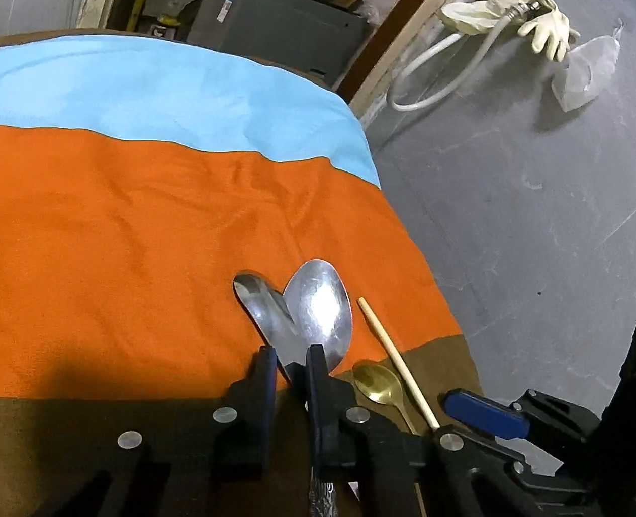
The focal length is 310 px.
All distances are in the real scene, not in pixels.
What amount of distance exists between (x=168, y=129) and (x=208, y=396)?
0.165 meters

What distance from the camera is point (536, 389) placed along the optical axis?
511 mm

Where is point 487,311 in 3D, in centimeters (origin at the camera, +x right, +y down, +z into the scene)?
(39.9, 11.5, 63.5)

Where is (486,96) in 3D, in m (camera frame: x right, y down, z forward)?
(0.430, -0.405, 0.610)

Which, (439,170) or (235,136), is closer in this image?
(235,136)

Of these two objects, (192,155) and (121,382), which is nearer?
(121,382)

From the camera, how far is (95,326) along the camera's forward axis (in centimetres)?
8.7

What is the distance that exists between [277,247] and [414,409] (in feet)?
0.373

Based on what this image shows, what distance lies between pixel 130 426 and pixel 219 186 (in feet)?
0.441

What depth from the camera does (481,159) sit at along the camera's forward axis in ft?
2.123

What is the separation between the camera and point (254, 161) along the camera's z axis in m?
0.201

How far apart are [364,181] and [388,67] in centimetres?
63.0

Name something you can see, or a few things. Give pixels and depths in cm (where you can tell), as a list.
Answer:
- striped cloth [84, 239]: 10.3 cm
- large silver spoon [319, 307]: 14.2 cm
- grey wall [561, 214]
- wooden chopstick [395, 357]: 15.9 cm
- small gold spoon [379, 382]: 14.3 cm
- table knife [258, 297]: 13.3 cm

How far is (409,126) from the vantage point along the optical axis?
0.813m

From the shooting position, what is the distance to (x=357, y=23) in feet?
2.873

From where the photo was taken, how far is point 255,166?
7.78 inches

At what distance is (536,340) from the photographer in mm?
529

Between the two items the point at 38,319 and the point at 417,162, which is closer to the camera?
the point at 38,319
